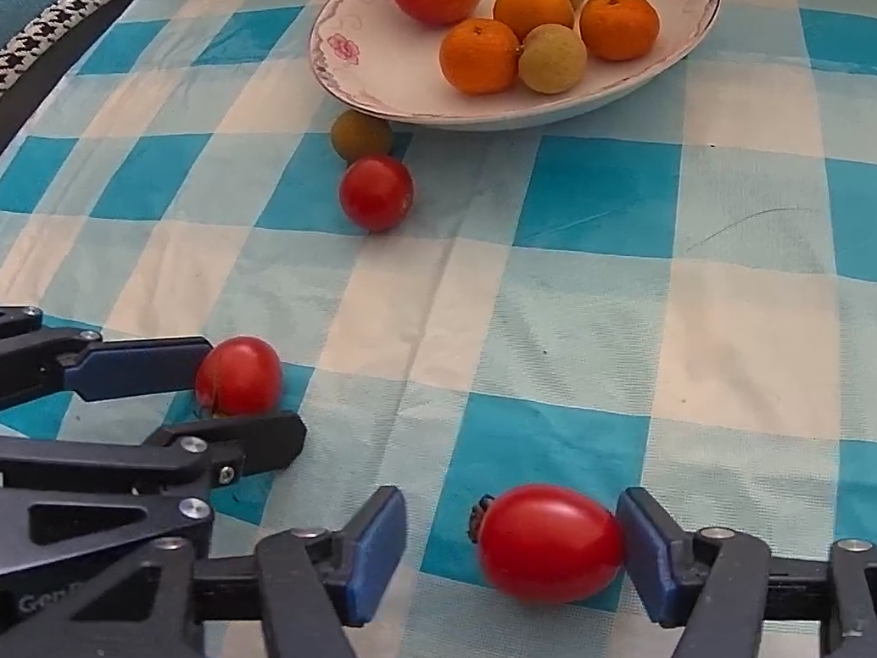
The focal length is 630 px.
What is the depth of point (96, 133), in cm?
29.7
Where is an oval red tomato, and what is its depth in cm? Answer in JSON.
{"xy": [241, 373], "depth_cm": 18.4}
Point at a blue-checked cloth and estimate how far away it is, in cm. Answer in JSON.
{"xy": [796, 289], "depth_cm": 18.8}
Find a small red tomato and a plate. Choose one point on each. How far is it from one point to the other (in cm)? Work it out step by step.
Small red tomato: pixel (551, 545), depth ≈ 12.5 cm
Plate: pixel (372, 55), depth ≈ 26.8 cm
Offset in the image plane ≈ 19.4 cm
Depth offset = 26.8 - 12.5 = 14.3 cm
Distance = √(offset in the image plane² + depth offset²) = √(19.4² + 14.3²) = 24.1 cm
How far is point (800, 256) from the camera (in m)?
0.19
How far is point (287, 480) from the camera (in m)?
0.19
